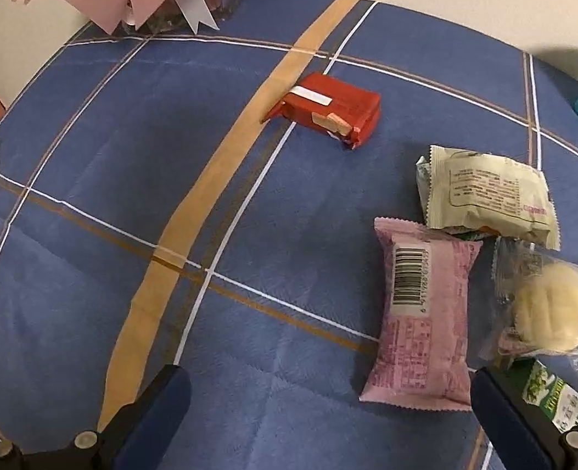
What's the range from the camera to the point at column 132, row 412? Roughly is fine. -> 75 millimeters.
am i right that the point at column 477, row 53 is further from camera than the point at column 560, row 137
(Y/N) -> Y.
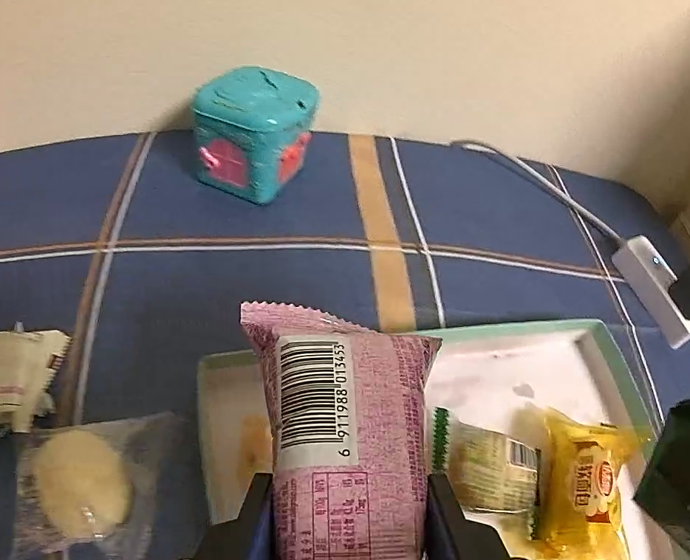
What's the range from the camera to the point at column 329, row 200? Roughly is fine. -> 374 millimeters.
am i right that the point at column 112, row 239 is further from camera than the point at column 163, row 133
(Y/N) -> N.
